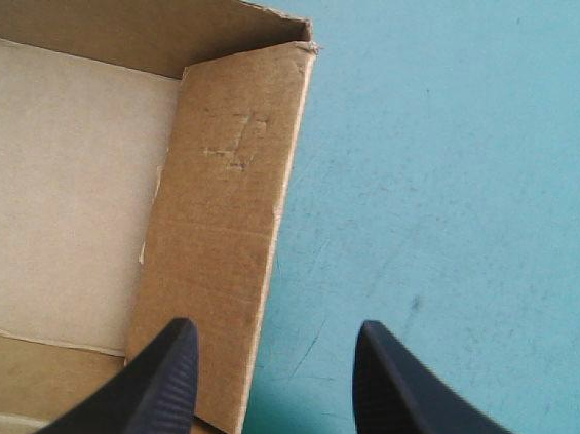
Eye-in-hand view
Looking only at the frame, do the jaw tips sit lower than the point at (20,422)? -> no
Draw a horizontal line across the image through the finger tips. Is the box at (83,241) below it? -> no
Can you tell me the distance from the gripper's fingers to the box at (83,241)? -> 8 inches
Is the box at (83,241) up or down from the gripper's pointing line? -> down
